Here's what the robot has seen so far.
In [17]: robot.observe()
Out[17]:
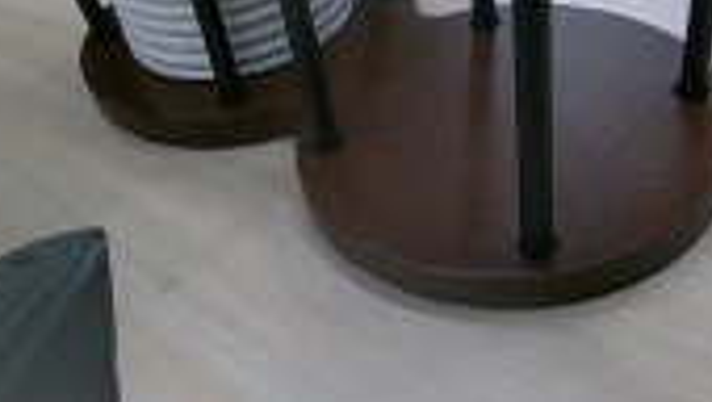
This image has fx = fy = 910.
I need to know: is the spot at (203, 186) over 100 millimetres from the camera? yes
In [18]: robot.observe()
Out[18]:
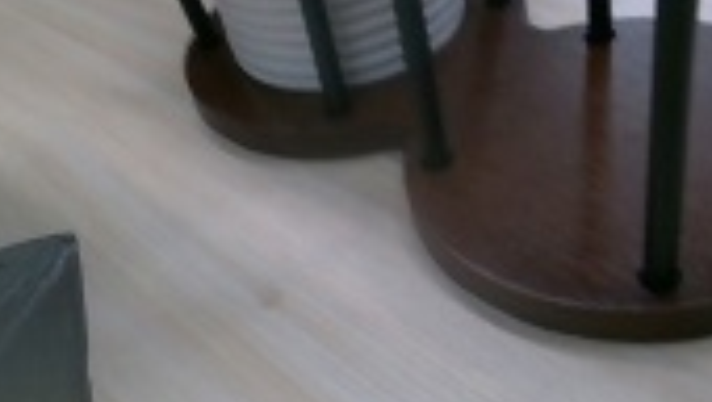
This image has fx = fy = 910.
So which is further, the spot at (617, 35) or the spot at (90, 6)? the spot at (90, 6)
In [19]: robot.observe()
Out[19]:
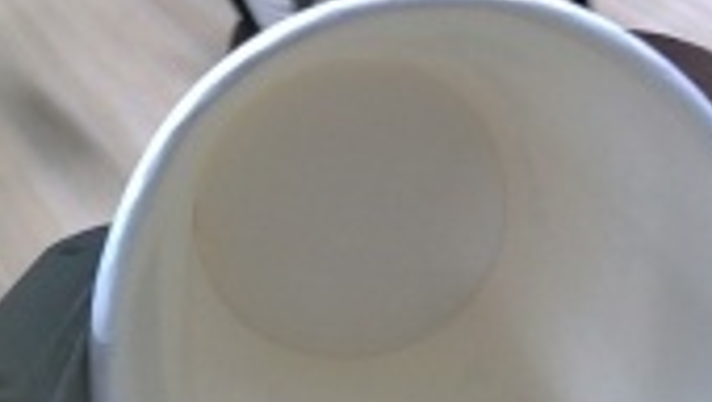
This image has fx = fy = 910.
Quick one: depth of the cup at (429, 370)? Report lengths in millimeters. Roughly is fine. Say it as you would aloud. one hundred thirty-three millimetres
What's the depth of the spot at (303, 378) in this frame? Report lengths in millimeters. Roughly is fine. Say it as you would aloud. one hundred thirty-two millimetres
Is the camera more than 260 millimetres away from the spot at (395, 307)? no
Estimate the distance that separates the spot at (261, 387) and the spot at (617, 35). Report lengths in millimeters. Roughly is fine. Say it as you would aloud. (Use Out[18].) one hundred thirty-six millimetres
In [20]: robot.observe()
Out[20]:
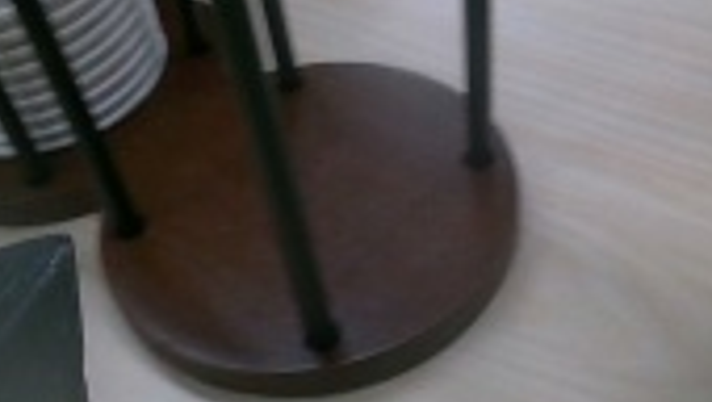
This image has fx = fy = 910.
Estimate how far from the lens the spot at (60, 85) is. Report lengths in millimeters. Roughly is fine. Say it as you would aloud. one hundred ninety-nine millimetres
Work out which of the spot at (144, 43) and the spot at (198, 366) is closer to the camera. the spot at (198, 366)
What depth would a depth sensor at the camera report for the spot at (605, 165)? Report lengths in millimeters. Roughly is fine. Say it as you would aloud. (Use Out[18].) two hundred twelve millimetres
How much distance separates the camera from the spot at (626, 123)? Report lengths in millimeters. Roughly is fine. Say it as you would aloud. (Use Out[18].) two hundred twenty-two millimetres
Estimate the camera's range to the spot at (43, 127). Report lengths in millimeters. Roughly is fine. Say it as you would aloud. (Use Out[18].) two hundred ninety-five millimetres
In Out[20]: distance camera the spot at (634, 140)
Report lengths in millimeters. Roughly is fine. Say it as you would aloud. two hundred forty-five millimetres
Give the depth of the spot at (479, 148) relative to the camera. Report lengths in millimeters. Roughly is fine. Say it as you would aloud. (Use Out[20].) two hundred twenty-five millimetres
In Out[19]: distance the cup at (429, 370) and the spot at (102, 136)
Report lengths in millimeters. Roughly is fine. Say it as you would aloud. two hundred twenty-nine millimetres
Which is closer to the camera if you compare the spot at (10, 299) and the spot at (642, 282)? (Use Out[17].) the spot at (10, 299)
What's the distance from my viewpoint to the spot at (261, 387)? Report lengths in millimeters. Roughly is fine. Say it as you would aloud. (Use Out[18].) one hundred ninety-eight millimetres
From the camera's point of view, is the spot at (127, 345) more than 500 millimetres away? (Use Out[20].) no
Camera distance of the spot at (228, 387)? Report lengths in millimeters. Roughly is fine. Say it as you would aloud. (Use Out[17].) one hundred ninety-three millimetres
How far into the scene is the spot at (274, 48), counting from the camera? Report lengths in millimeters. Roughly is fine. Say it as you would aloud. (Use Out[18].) two hundred fifty-one millimetres
